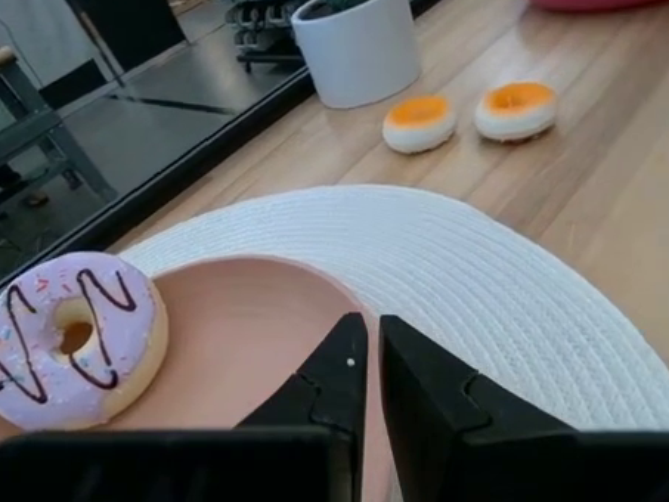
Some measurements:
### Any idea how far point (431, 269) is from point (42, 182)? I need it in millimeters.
2575 millimeters.

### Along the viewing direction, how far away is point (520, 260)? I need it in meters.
0.216 meters.

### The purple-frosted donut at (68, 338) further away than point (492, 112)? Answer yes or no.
No.

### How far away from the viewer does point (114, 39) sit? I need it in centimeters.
348.4 centimeters.

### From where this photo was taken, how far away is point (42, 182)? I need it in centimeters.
231.1 centimeters.

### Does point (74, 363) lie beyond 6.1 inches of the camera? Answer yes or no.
Yes.

